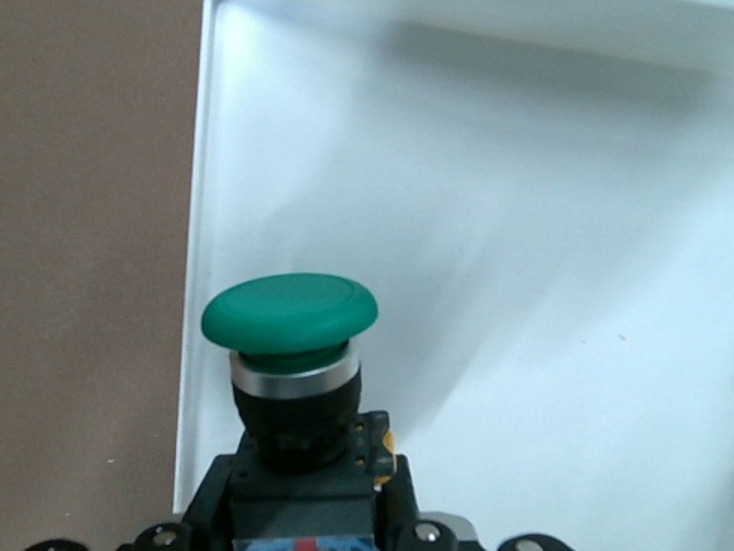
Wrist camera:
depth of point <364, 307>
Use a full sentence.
Measured from the camera, point <364, 307> is 12.6 centimeters away.
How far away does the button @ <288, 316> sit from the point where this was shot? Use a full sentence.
The range from the camera to the button @ <288, 316> is 12.0 centimeters.
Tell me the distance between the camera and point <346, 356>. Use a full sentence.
The distance between the lens and point <346, 356> is 12.4 centimeters.
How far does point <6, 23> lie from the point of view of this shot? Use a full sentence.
Relative to the camera, point <6, 23> sits at a depth of 20.6 centimeters.
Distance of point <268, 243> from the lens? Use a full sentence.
The camera depth at point <268, 243> is 21.1 centimeters.
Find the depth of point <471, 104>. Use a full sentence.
Along the camera's viewing axis, point <471, 104> is 21.0 centimeters out.
